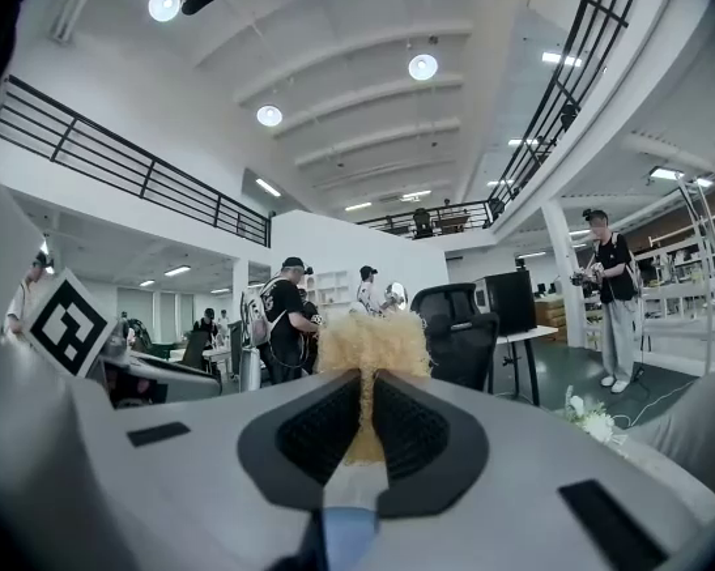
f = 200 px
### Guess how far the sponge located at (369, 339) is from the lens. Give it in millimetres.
110 millimetres

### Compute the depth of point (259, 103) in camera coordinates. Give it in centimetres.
335 centimetres

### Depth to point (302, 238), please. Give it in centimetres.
421 centimetres

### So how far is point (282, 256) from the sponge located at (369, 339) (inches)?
180 inches

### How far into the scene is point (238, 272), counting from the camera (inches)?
144 inches

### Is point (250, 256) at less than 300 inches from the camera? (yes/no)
Yes

